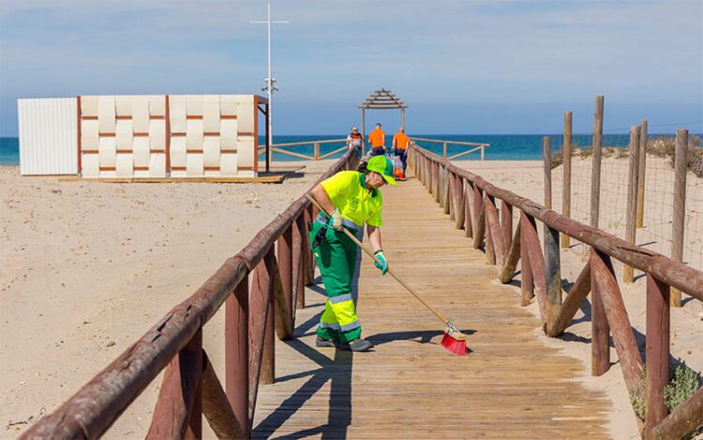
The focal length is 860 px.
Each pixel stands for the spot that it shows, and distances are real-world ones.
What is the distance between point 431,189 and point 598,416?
51.3ft

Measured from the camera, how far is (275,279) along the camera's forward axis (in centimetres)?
626

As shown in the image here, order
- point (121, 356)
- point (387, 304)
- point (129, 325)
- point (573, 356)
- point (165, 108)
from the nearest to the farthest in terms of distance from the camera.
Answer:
point (121, 356) < point (573, 356) < point (387, 304) < point (129, 325) < point (165, 108)

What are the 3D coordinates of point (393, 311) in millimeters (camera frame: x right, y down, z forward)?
(386, 851, 7957)

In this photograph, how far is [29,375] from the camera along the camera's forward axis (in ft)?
27.8

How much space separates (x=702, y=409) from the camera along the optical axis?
3.71m

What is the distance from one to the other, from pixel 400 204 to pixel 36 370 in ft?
34.9

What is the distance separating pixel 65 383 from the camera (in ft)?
26.5

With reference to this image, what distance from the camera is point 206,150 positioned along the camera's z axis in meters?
25.6

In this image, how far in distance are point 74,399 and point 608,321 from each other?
3.47 m

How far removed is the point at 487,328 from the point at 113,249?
928 cm

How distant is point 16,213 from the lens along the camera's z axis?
60.5ft

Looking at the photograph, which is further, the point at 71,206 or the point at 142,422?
the point at 71,206

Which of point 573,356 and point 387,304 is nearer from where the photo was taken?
point 573,356

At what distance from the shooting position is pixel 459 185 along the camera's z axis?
1429cm

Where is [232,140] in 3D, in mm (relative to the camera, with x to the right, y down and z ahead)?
(-3505, -2355, 25391)

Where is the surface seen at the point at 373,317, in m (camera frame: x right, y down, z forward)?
(0.20, 0.88, 7.73)

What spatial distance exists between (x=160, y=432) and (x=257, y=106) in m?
22.9

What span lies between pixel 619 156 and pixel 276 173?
38.5ft

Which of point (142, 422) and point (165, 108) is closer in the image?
point (142, 422)

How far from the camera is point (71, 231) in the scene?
54.2 feet

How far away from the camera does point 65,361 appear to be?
8.77 m

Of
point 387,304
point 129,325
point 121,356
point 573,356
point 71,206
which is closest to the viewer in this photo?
point 121,356
